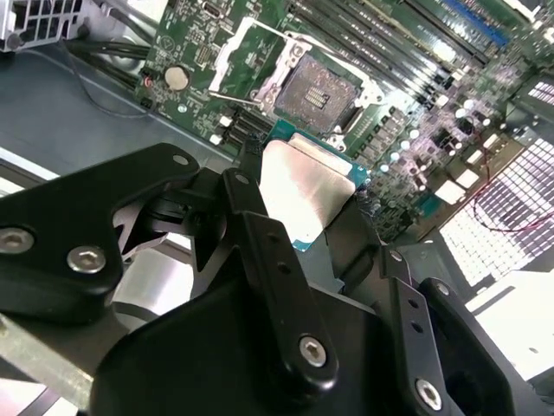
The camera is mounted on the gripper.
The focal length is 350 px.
**Question:** Is pixel (384, 237) further back in the scene than pixel (266, 251)? Answer yes or no.
**Answer:** Yes

**Question:** Compared with pixel (173, 322), is pixel (177, 61) farther from the camera? Answer yes or no.
**Answer:** Yes

**Question:** Estimate depth: pixel (236, 113).
**Answer:** 12.4 inches

